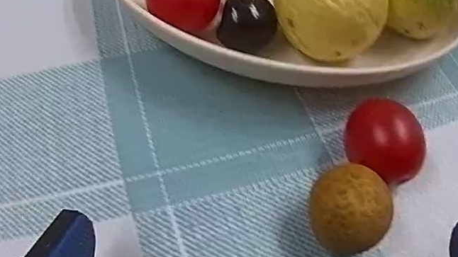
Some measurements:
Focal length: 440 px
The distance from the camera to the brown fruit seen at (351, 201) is 4.7 inches.
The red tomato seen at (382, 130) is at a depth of 5.5 inches.
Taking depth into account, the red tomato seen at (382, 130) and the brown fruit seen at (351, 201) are 1.2 inches apart.
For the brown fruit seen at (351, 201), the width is 1.0 inches.
